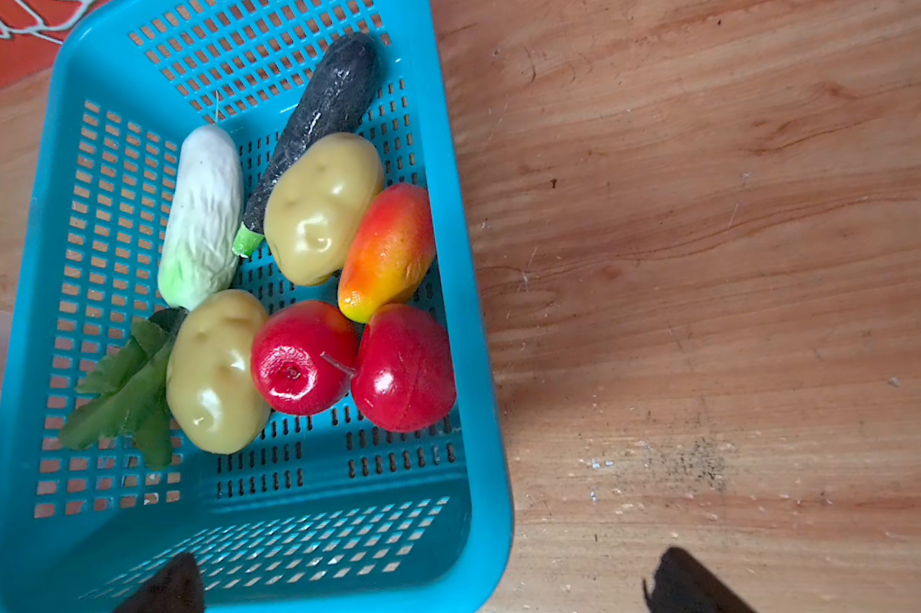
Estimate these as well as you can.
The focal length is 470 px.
Input: Sideways distance, fingertips to the teal basket seen at (346, 530) (centimetres)? Roughly is fine. Say it as you would aloud.
Output: left by four centimetres
Input: what sideways move puts the gripper in line with the potato seen at (215, 402) (centimetres)? Roughly is fine. Say it as you would aloud.
Output: left by twelve centimetres
Input: Estimate the camera's range to the teal basket seen at (346, 530). I need it in centimetres. Roughly is fine. Say it as you would aloud.
Output: twenty-three centimetres
